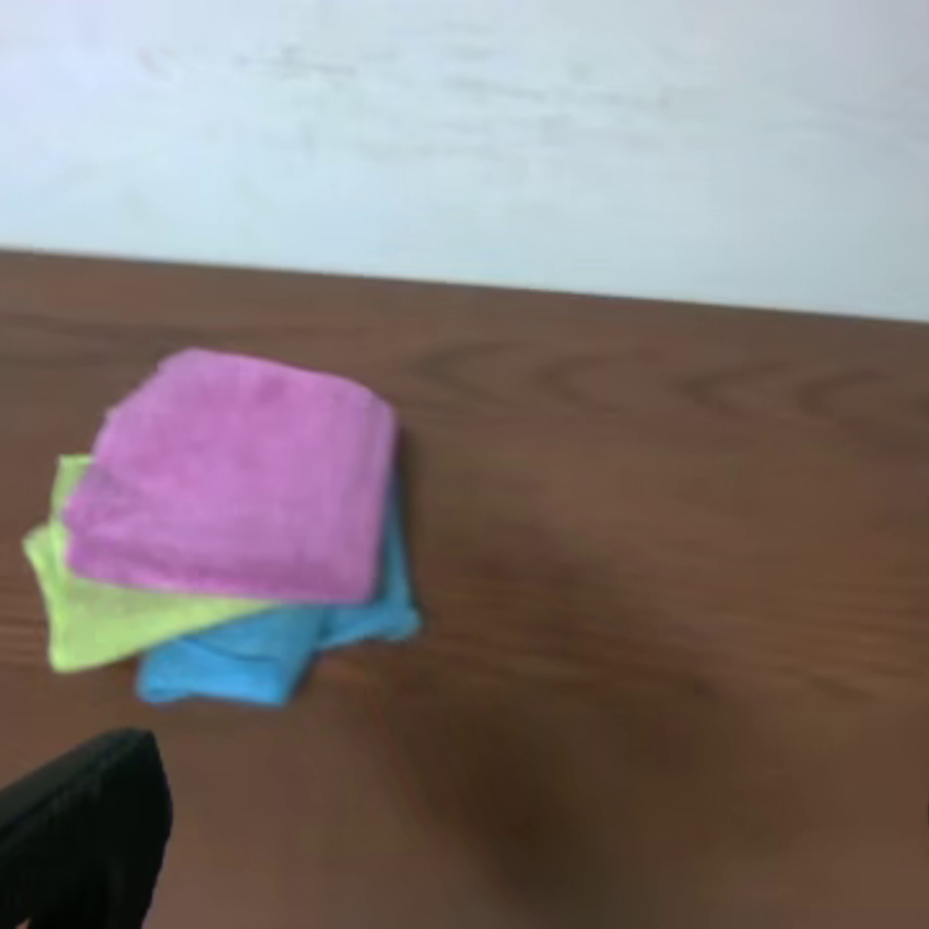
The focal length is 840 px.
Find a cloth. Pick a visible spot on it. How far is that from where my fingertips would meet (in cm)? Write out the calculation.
Where the fingertips would meet: at (528, 762), depth ≈ 9.5 cm
Cloth: at (228, 504), depth ≈ 41.9 cm
Forward = object depth - fingertip depth = 41.9 - 9.5 = 32.4 cm
Right of the fingertips ≈ -15.4 cm
Down from the fingertips ≈ -1.4 cm
Distance = sqrt(forward^2 + right^2 + down^2) = sqrt(32.4^2 + (-15.4)^2 + (-1.4)^2) = 35.9 cm
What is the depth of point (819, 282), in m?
0.713
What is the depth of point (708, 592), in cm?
51.6
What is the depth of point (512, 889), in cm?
39.5
